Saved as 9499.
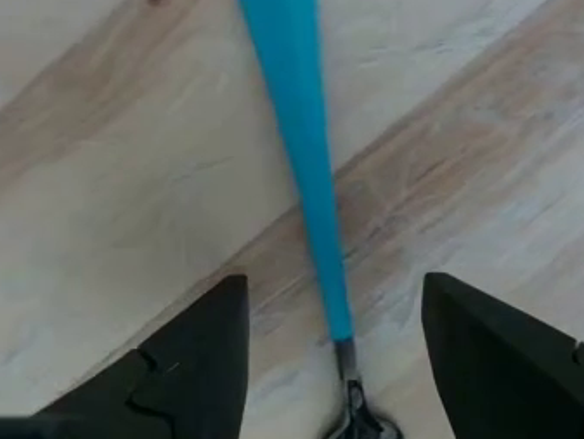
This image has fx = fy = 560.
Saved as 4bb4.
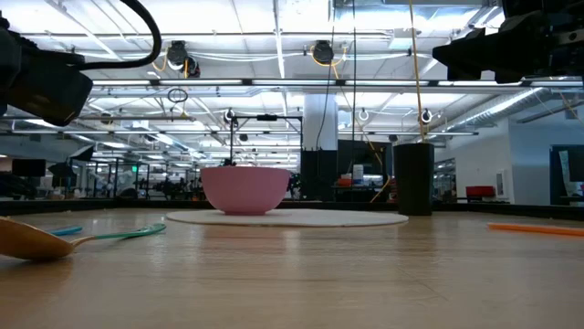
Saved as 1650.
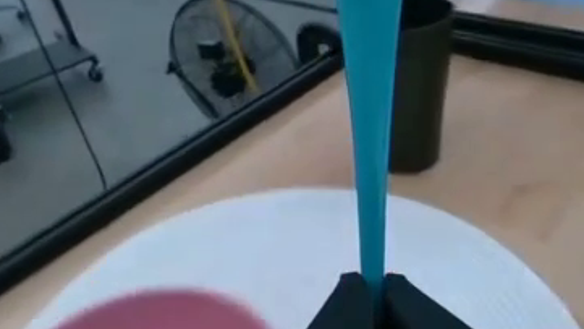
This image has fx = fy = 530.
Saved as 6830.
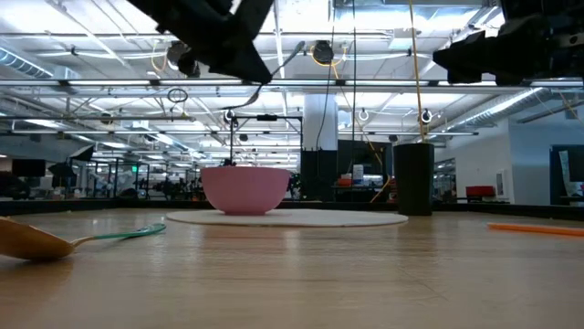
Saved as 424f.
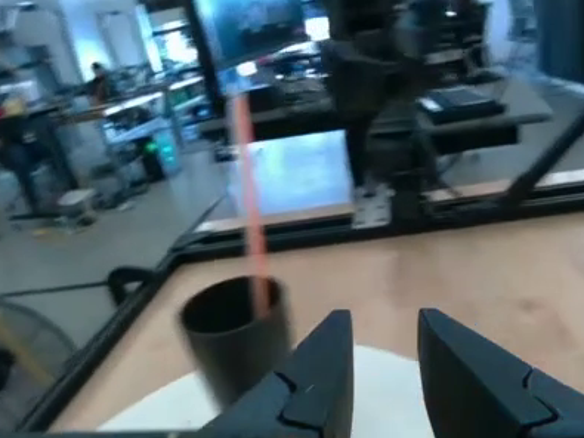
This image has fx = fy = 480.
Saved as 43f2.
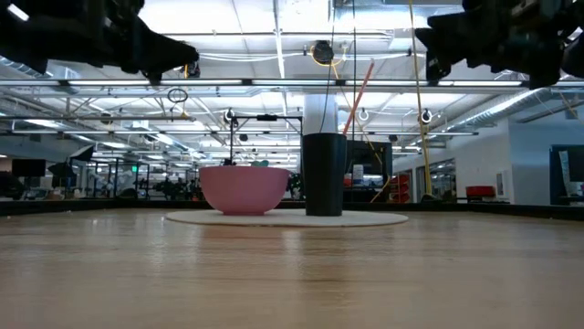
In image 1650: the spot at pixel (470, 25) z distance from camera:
630 millimetres.
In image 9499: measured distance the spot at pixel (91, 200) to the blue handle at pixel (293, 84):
50 millimetres.
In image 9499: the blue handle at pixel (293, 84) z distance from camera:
110 millimetres.
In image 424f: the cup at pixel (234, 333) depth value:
304 millimetres.
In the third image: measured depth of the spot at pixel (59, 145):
2624 millimetres.
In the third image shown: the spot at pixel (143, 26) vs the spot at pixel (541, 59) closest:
The spot at pixel (541, 59).
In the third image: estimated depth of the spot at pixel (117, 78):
3061 millimetres.
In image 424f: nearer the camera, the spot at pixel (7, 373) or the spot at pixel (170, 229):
The spot at pixel (7, 373).
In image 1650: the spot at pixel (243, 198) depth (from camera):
452 millimetres.
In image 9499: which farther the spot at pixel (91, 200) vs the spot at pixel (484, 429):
The spot at pixel (91, 200).
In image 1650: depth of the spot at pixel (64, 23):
3475 millimetres.
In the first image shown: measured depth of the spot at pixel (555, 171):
132 millimetres.
